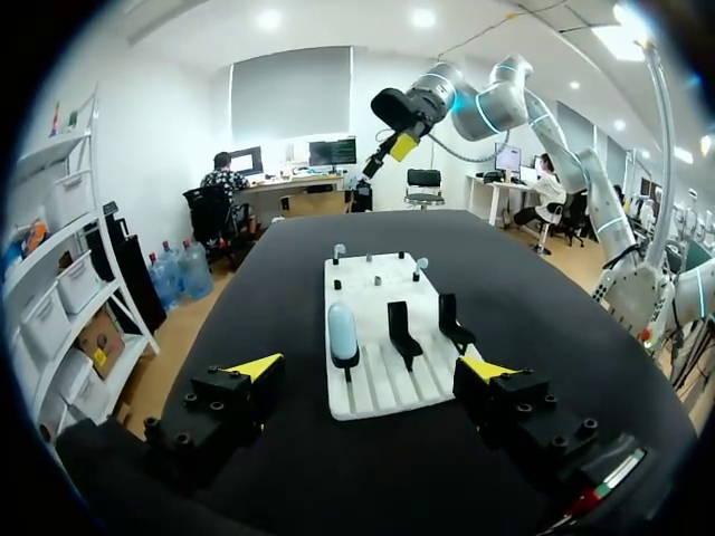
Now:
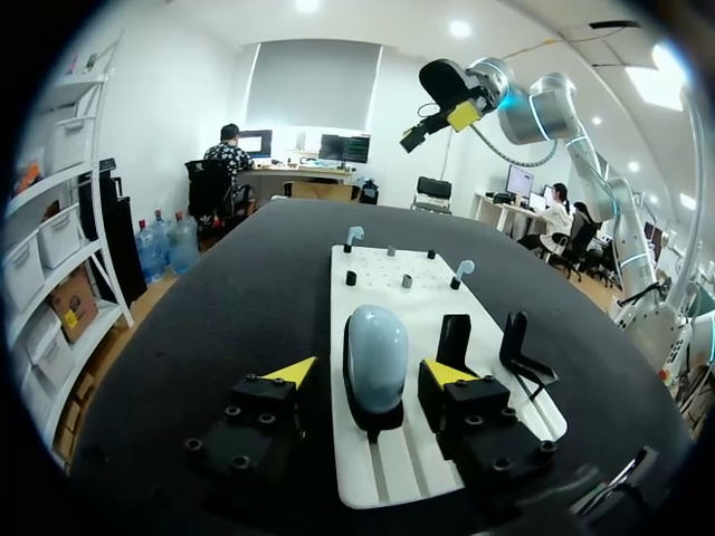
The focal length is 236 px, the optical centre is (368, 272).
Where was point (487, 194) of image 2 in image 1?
[477, 175]
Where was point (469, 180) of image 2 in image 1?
[458, 163]
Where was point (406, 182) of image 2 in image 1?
[396, 176]
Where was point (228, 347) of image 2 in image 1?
[262, 341]
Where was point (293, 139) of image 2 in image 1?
[282, 151]
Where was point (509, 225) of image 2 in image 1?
[505, 200]
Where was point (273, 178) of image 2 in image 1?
[269, 192]
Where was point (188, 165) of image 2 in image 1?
[186, 195]
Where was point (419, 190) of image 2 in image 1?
[410, 182]
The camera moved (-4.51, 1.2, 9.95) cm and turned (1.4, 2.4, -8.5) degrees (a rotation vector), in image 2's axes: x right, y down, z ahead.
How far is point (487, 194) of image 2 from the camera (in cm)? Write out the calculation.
In image 1: (477, 175)
Lens distortion: too large to triangulate
Estimated depth: about 236.5 cm
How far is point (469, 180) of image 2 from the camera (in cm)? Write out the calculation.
In image 1: (458, 163)
Lens distortion: too large to triangulate
Estimated depth: about 270.4 cm
